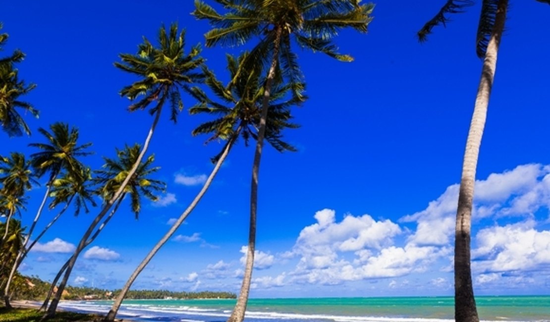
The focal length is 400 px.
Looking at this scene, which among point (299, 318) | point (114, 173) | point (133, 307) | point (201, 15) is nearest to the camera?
point (201, 15)

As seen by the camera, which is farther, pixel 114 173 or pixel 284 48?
pixel 114 173

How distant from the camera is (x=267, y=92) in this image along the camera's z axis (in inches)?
518

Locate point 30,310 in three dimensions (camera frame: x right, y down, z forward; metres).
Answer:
(-16.57, 10.16, 27.42)

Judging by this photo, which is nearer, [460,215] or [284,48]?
[460,215]

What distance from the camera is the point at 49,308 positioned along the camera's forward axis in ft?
64.1

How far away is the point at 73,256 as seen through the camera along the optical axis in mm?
20703

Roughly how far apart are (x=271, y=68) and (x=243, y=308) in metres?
7.49

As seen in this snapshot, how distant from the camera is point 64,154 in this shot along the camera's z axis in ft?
82.2

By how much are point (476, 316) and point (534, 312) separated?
38437mm

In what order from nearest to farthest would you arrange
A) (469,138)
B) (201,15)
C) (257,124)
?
(469,138)
(201,15)
(257,124)

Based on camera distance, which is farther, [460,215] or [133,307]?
[133,307]

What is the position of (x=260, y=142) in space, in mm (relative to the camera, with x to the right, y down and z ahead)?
(-440, -564, 12609)

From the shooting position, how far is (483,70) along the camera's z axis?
704 cm

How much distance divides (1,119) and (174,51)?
9038 millimetres

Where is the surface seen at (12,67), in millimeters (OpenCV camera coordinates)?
(-13846, -4946, 21312)

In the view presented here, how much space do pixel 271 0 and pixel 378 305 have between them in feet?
210

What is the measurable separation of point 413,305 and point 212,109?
55803 millimetres

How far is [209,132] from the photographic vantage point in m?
19.7

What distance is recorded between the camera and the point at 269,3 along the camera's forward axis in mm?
11984

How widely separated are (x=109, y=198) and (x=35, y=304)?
4126 centimetres

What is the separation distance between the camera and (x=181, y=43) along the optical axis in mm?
19688

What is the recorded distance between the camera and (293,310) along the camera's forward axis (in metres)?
51.8
